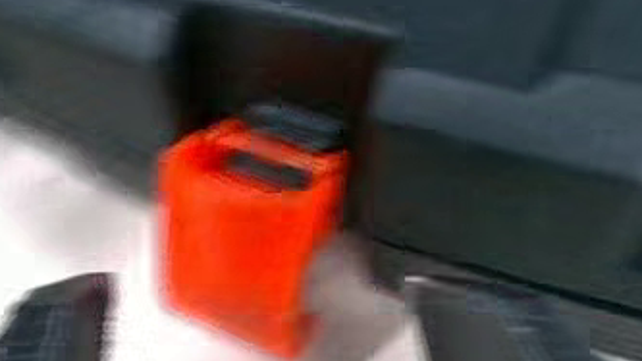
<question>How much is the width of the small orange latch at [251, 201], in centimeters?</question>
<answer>Roughly 2.8 cm.</answer>
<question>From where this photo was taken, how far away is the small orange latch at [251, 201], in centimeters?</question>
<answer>Depth: 12.5 cm.</answer>
